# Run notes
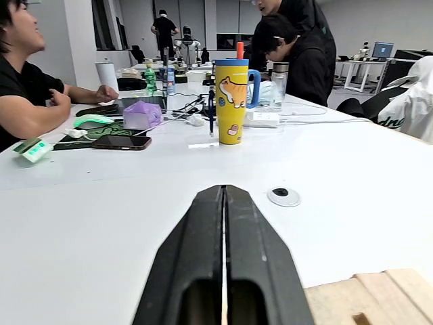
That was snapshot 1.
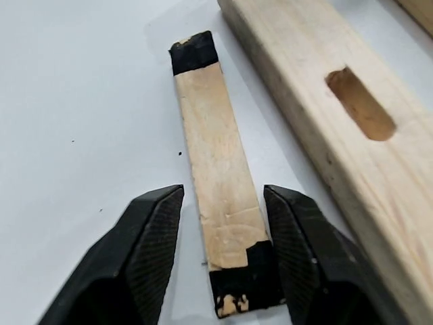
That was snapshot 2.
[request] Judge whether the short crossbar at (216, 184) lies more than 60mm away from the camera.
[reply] yep
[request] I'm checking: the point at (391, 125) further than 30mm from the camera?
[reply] yep
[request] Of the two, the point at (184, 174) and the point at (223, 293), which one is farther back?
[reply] point at (184, 174)
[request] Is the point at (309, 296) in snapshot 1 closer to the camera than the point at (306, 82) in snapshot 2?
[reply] nope
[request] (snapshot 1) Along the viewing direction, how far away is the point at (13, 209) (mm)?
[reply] 324
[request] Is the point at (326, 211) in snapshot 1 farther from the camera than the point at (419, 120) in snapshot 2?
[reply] yep
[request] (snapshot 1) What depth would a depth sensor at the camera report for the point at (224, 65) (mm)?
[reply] 476
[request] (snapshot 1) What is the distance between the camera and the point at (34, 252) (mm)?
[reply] 257
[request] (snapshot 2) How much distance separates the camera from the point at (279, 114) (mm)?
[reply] 121
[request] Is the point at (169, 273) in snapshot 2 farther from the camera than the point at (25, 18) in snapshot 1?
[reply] nope
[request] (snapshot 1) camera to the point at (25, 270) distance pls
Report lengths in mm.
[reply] 235
